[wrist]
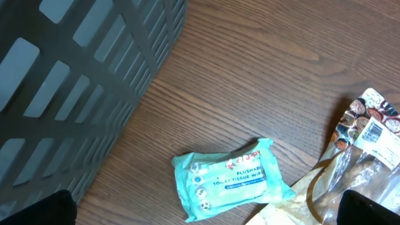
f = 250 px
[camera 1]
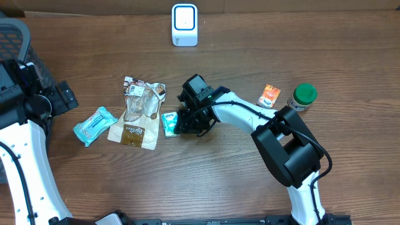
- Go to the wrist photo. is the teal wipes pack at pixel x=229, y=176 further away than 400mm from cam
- no
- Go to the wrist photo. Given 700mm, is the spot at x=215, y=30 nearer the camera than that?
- yes
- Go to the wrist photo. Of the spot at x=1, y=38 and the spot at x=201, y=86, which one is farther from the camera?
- the spot at x=201, y=86
